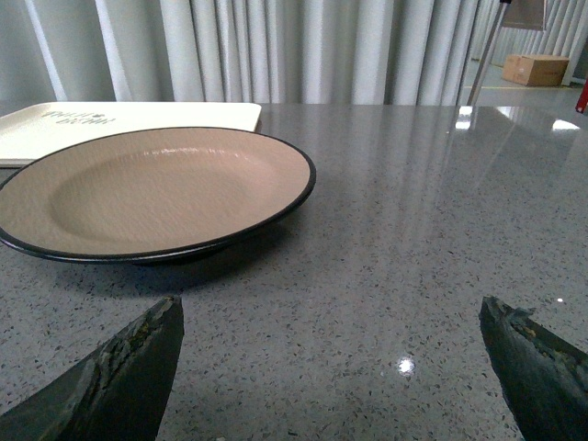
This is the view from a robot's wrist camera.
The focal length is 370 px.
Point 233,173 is 2.4 cm above the table.
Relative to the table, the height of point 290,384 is 0.0 cm.
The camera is 15.2 cm above the table.
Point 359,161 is 0.0 cm above the table.
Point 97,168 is 3.3 cm above the table.
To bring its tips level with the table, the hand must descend 8.2 cm.
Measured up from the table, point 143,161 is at 2.9 cm.
